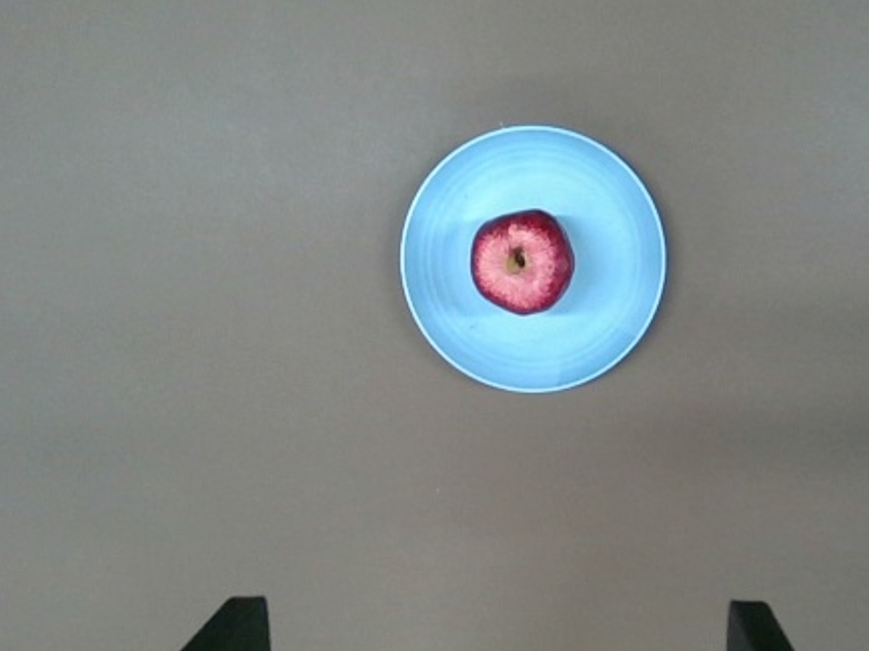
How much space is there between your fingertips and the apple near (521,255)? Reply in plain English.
The Euclidean distance from the gripper fingertips to the apple near (521,255) is 38.1cm.

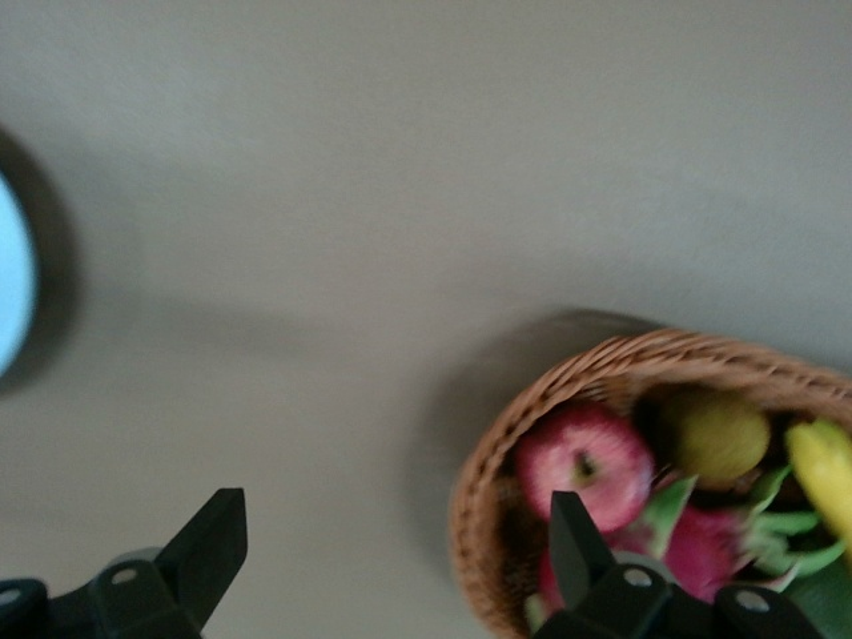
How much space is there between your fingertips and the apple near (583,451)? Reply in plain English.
The Euclidean distance from the gripper fingertips to the apple near (583,451) is 14.0cm.

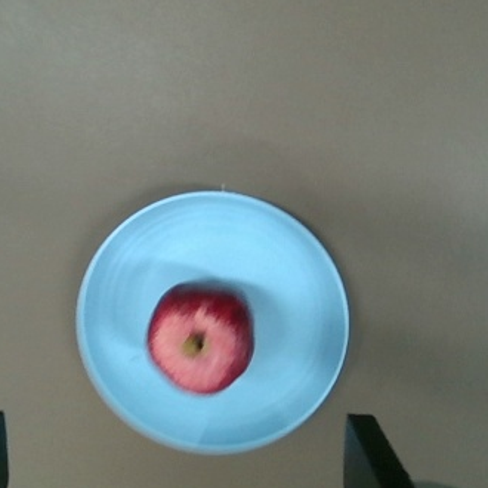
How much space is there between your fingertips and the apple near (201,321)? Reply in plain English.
The Euclidean distance from the gripper fingertips to the apple near (201,321) is 19.1cm.

